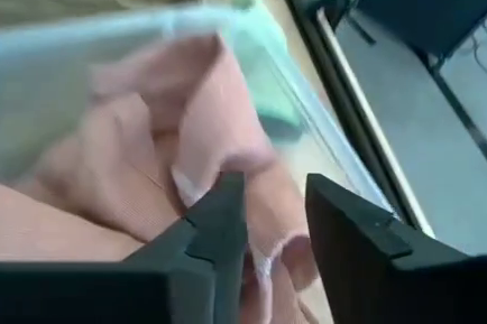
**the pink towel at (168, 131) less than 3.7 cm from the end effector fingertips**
No

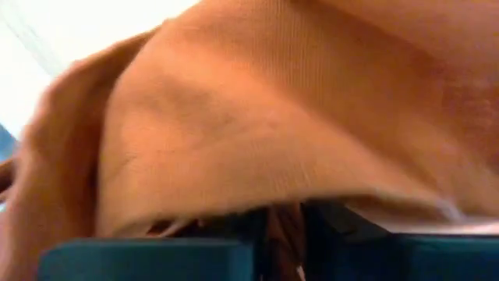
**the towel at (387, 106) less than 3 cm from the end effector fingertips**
No

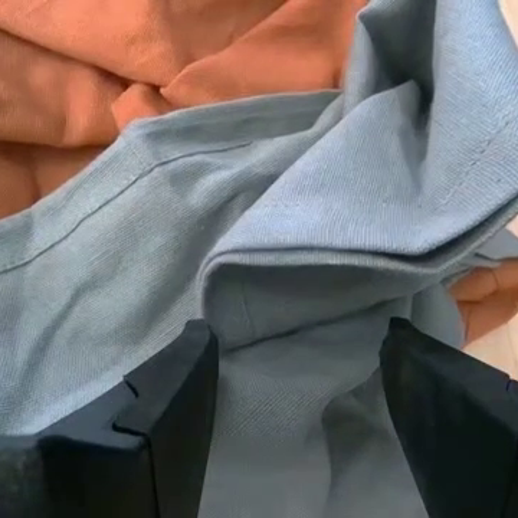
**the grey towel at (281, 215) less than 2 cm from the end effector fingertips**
No

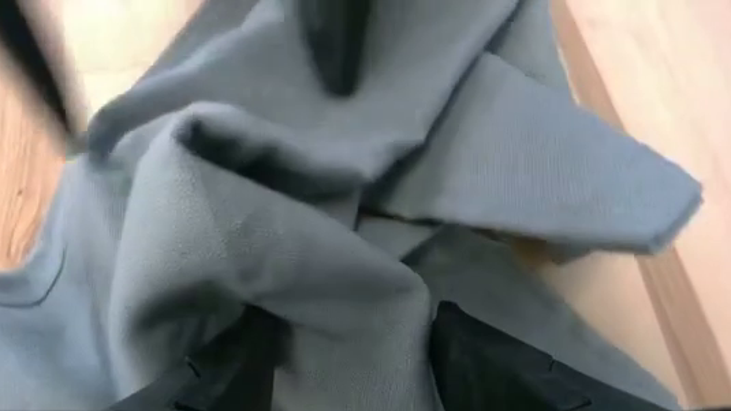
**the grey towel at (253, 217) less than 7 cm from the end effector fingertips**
Yes

